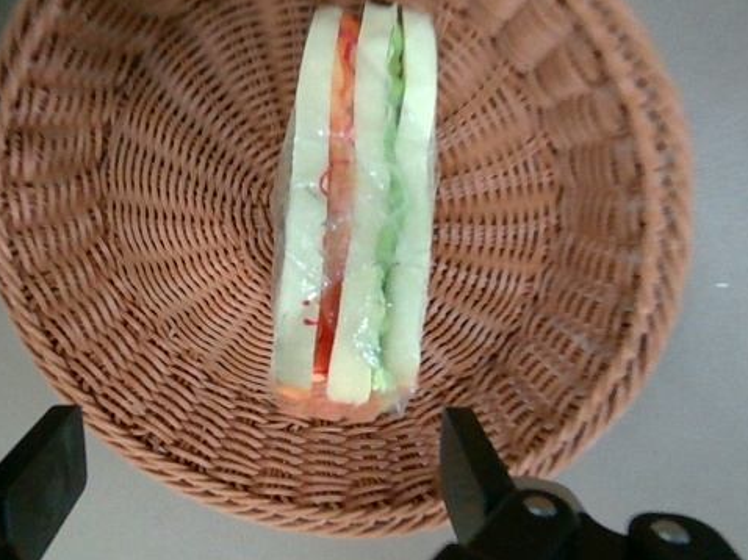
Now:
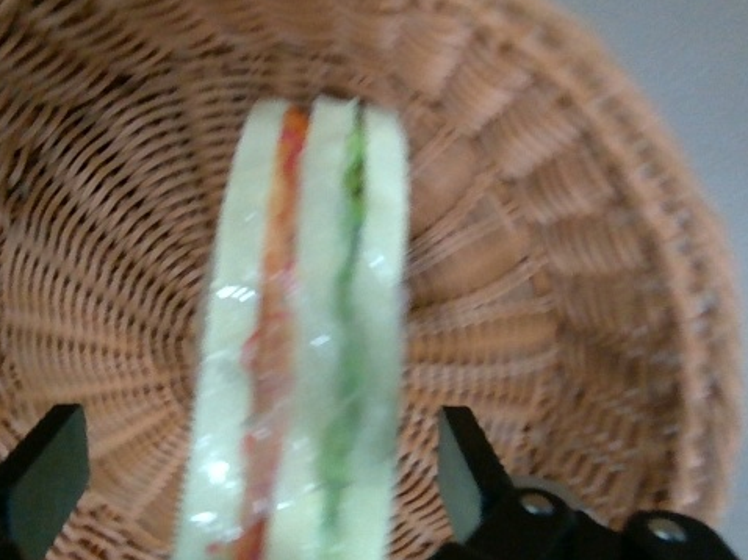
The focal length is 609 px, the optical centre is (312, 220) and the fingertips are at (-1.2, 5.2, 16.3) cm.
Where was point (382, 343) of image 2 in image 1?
[419, 180]
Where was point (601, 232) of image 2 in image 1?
[590, 107]
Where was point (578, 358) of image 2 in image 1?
[572, 219]
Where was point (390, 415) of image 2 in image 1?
[426, 229]
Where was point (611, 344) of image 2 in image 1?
[596, 200]
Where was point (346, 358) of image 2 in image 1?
[393, 188]
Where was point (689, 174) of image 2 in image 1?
[654, 55]
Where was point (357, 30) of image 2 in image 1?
out of view
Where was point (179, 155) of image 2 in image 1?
[255, 57]
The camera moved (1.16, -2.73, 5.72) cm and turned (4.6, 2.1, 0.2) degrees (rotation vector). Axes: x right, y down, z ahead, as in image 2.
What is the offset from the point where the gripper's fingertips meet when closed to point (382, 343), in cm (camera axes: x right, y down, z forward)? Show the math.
Same point in image 1: (419, 180)
Lens distortion: small
With the camera's turn undone = (419, 180) rotated by (-4.6, -2.1, -0.2) degrees = (396, 229)
Shift in y = 229 - 343 = -114 px
Pixels from centre = 229 - 220 = 9 px
Depth = (focal length * move down - pixels from centre * move ahead) / shift = (609 * (-2.73) - 9 * 5.72) / (-114) = (-1662.57 - 51.48) / (-114) = -1714.05 / (-114) = 15.0 cm
Right of the camera = (x - centre x) * depth / focal length = (382 - 312) * 15.0 / 609 = 1.7 cm
Down from the camera = (y - centre y) * depth / focal length = (343 - 220) * 15.0 / 609 = 3.0 cm
From the fingertips = (right, down, depth) - fingertips = (1.7, 3.0, 15.0) - (-1.2, 5.2, 16.3) = (2.9, -2.2, -1.3) cm
Would closing now pinch that exact spot? no
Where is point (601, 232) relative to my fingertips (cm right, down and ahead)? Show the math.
Same point in image 1: (590, 107)
Lens distortion: small
With the camera's turn undone = (590, 107) rotated by (-4.6, -2.1, -0.2) degrees = (560, 157)
Shift in y = 157 - 232 = -75 px
Pixels from centre = 157 - 220 = -63 px
Depth = (focal length * move down - pixels from centre * move ahead) / shift = (609 * (-2.73) - (-63) * 5.72) / (-75) = (-1662.57 - (-360.36)) / (-75) = -1302.21 / (-75) = 17.4 cm
Right of the camera = (x - centre x) * depth / focal length = (601 - 312) * 17.4 / 609 = 8.3 cm
Down from the camera = (y - centre y) * depth / focal length = (232 - 220) * 17.4 / 609 = 0.3 cm
From the fingertips = (right, down, depth) - fingertips = (8.3, 0.3, 17.4) - (-1.2, 5.2, 16.3) = (9.5, -4.9, 1.1) cm
Would closing now pinch that exact spot? no
